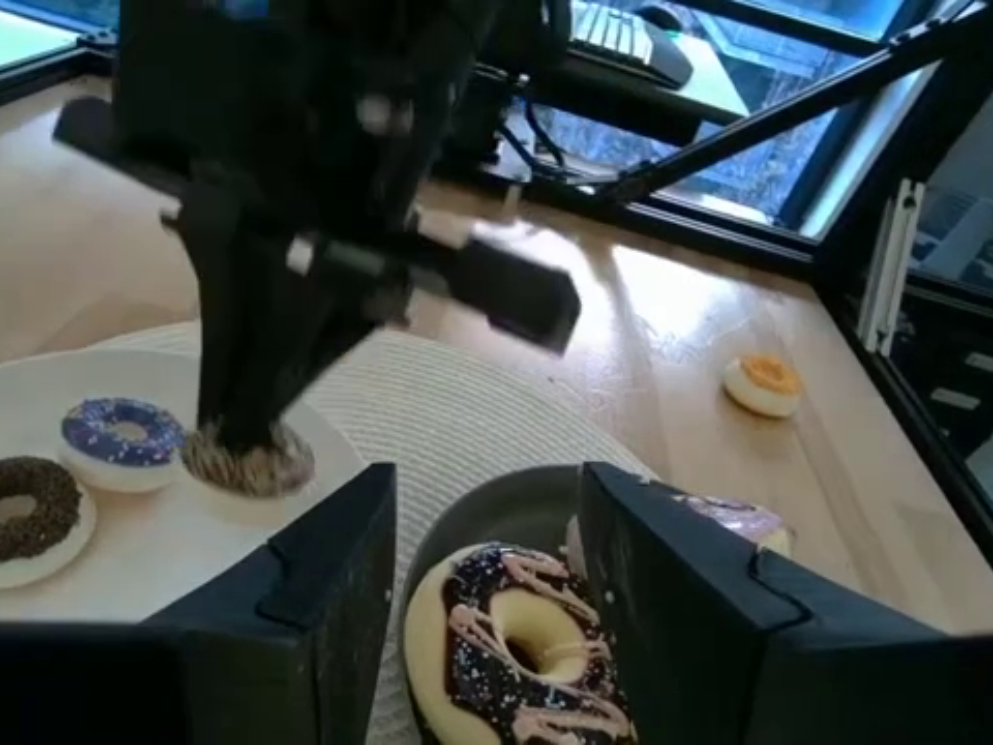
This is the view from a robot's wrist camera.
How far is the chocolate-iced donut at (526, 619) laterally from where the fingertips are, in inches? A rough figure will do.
right 1
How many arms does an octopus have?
An octopus has eight arms.
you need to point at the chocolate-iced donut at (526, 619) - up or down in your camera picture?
down
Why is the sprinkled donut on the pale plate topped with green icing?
Its icing isn't green; it's bluish purple.
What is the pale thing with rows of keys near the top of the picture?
A computer keyboard.
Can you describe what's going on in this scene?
A dark gripper is reaching over a wooden table where toy-like donuts sit on a pale plate and in a dark dish. A second black robot gripper reaches down over the plate. A black frame stands around the table, with a keyboard visible behind it.
